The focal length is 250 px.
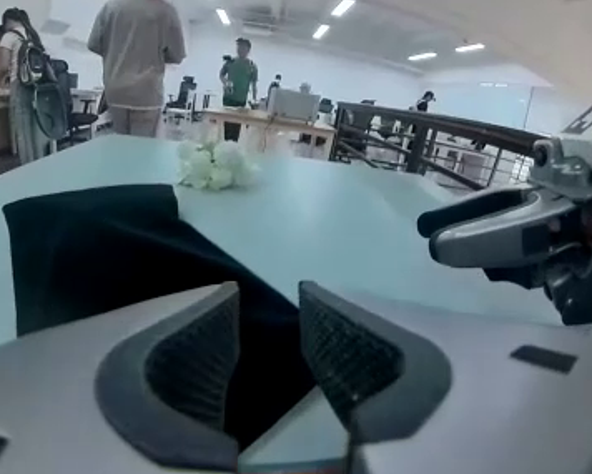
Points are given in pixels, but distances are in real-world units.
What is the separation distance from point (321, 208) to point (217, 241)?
239 millimetres

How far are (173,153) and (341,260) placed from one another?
540mm

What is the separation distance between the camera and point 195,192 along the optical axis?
1.480 feet

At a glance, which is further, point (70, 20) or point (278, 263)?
point (70, 20)

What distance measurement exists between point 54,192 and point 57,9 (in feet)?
11.633

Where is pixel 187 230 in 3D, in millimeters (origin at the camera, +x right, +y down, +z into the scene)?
(-145, -4, 323)

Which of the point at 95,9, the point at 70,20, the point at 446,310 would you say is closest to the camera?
the point at 446,310

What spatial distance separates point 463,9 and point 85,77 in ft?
16.828

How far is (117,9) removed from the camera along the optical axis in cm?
77.0

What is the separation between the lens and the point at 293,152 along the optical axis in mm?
4396

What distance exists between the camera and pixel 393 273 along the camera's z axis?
35.7 centimetres

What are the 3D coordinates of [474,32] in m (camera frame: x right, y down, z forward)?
(2.196, -2.165, 1.983)

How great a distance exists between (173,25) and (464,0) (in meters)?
3.117

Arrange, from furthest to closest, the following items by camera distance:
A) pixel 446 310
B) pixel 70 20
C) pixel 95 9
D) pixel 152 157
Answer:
pixel 95 9 → pixel 70 20 → pixel 152 157 → pixel 446 310

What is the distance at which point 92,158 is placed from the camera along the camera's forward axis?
47.3 cm

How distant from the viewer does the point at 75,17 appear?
1.652 m

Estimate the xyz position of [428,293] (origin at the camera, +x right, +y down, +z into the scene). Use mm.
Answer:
(173, 80, 328)

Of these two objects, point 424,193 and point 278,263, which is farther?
point 424,193

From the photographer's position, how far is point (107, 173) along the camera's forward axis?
42.6cm

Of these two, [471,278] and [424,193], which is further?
[424,193]

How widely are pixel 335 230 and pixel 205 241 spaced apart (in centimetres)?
21.9

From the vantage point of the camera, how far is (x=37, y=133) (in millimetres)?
1897

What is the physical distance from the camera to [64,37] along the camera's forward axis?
65.58 inches
